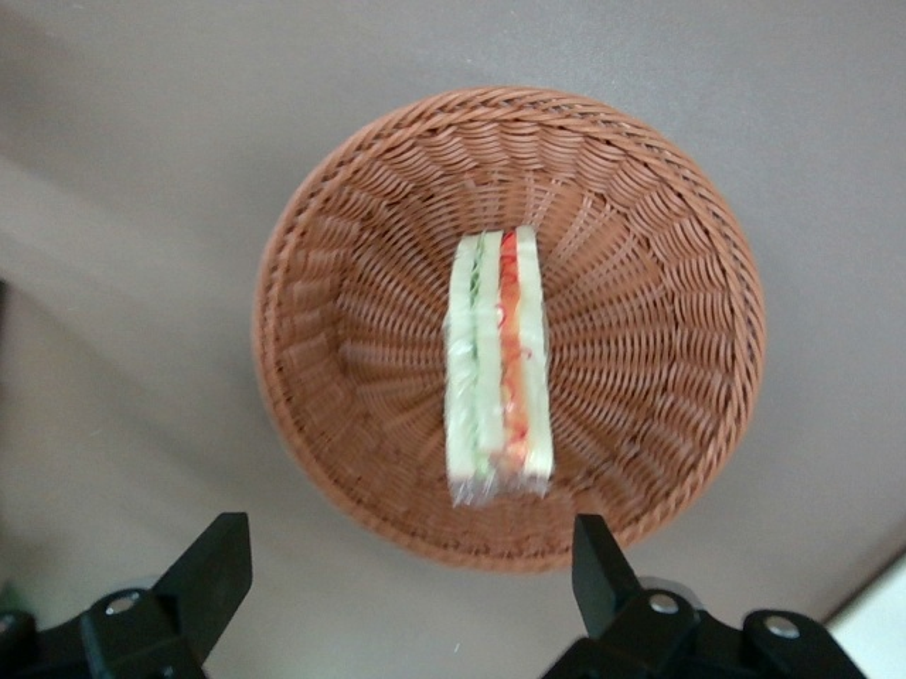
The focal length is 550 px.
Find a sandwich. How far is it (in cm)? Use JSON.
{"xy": [497, 367], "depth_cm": 27.5}
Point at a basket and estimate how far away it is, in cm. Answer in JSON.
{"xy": [340, 354], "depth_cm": 37.9}
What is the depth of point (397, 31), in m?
0.32
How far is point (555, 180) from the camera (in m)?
0.33
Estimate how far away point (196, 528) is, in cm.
46.7
